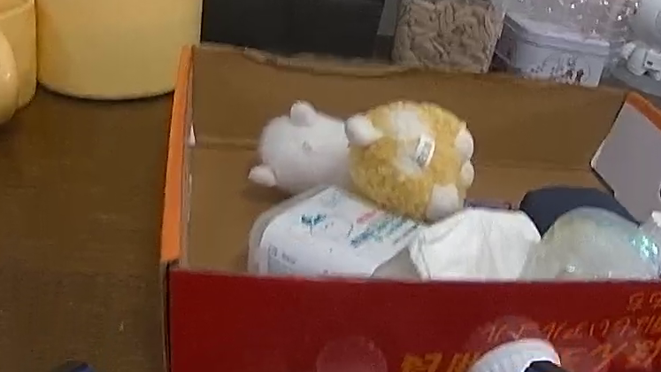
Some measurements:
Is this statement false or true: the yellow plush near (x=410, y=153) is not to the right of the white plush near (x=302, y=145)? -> False.
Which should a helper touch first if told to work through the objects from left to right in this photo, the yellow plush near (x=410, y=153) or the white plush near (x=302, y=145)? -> The white plush.
